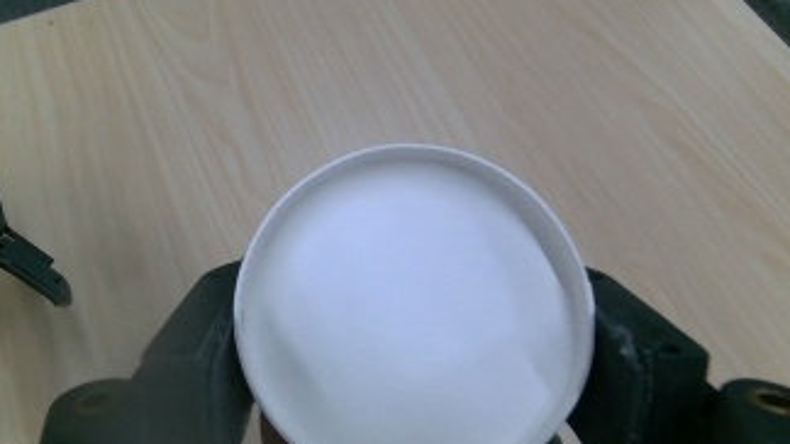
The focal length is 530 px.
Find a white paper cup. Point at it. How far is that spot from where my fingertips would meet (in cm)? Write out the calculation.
Where the fingertips would meet: at (396, 296), depth ≈ 11.2 cm
White paper cup: at (415, 296), depth ≈ 8.3 cm
Forward = object depth - fingertip depth = 8.3 - 11.2 = -2.9 cm
Right of the fingertips ≈ 0.1 cm
Down from the fingertips ≈ -0.2 cm
Distance = √(forward² + right² + down²) = √((-2.9)² + 0.1² + (-0.2)²) = 2.9 cm
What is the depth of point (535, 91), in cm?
33.0
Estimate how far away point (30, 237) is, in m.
0.297
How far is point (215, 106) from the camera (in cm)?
32.9
